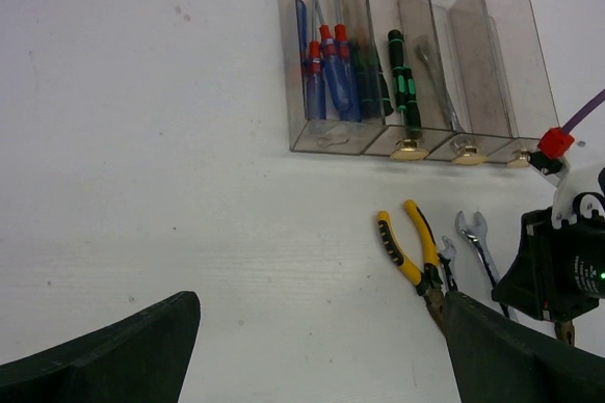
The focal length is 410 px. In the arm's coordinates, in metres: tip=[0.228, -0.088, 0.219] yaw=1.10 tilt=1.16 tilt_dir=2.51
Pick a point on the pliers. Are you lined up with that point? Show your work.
Pliers: at (428, 283)
Spot straight below the gripper: (240, 334)
Error right in the image ≈ 0.186 m
Error up in the image ≈ 0.053 m
Image right, in the arm's axes = (cos(yaw), sin(yaw)) = (cos(1.10), sin(1.10)) = (0.454, 0.891)
Image up, in the arm's axes = (-sin(yaw), cos(yaw)) = (-0.891, 0.454)
Move = error right × image right + error up × image up = 0.186 × (0.454, 0.891) + 0.053 × (-0.891, 0.454) = (0.037, 0.190) m
Goal = tip + move = (0.228, -0.088) + (0.037, 0.190) = (0.265, 0.102) m
Length of the move = √(0.037² + 0.190²) = 0.194 m
Lined up (within 0.02 m)? 0.194 ≥ 0.02, so no
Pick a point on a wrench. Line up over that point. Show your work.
Wrench: at (474, 234)
Spot straight below the gripper: (240, 334)
Error right in the image ≈ 0.259 m
Error up in the image ≈ 0.116 m
Image right, in the arm's axes = (cos(yaw), sin(yaw)) = (cos(1.10), sin(1.10)) = (0.454, 0.891)
Image up, in the arm's axes = (-sin(yaw), cos(yaw)) = (-0.891, 0.454)
Move = error right × image right + error up × image up = 0.259 × (0.454, 0.891) + 0.116 × (-0.891, 0.454) = (0.014, 0.283) m
Goal = tip + move = (0.228, -0.088) + (0.014, 0.283) = (0.242, 0.195) m
Length of the move = √(0.014² + 0.283²) = 0.283 m
Already lined up (within 0.02 m)? 0.283 ≥ 0.02, so no
